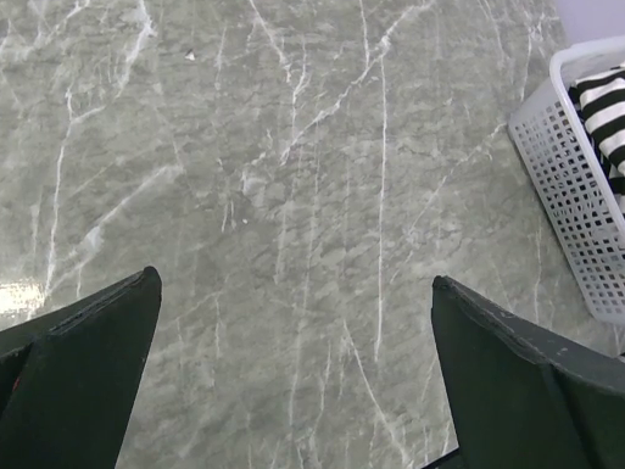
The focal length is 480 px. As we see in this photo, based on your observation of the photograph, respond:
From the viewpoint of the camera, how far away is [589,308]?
23.19 inches

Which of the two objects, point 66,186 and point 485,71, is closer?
point 66,186

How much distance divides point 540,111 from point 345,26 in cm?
23.9

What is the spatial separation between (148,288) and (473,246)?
1.467 ft

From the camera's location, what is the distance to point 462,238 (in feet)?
1.715

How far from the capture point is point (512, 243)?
0.556 m

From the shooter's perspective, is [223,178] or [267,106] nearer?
[223,178]

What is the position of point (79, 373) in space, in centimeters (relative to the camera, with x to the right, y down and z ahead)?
(-4.9, 2.9, 10.0)

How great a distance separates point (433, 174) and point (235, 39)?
0.820 feet

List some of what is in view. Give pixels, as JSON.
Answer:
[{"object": "white mesh basket", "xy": [569, 191]}]

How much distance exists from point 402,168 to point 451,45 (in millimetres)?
204

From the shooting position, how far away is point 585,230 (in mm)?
537

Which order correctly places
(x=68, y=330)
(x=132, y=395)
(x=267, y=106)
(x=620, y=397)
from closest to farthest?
(x=620, y=397) < (x=68, y=330) < (x=132, y=395) < (x=267, y=106)

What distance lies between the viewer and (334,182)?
464 mm

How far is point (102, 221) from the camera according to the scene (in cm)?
36.0

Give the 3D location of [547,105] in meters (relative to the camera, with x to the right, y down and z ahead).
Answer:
(0.260, -0.143, 0.521)

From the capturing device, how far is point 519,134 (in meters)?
0.582

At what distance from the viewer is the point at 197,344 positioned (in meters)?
0.370
